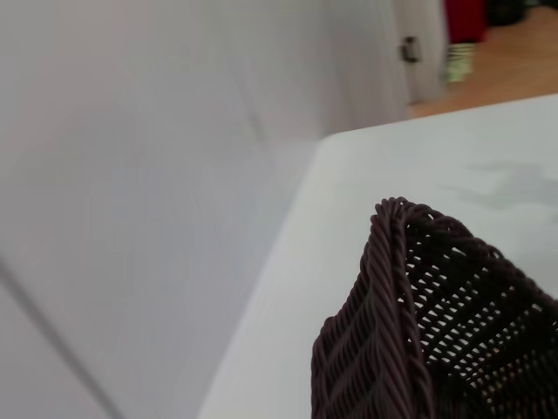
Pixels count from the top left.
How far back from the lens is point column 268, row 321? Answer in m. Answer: 0.643
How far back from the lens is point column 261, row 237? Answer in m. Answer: 0.736
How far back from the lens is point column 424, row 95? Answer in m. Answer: 2.162
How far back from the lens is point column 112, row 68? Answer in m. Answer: 0.476
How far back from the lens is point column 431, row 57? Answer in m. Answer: 2.072
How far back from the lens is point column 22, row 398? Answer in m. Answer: 0.369
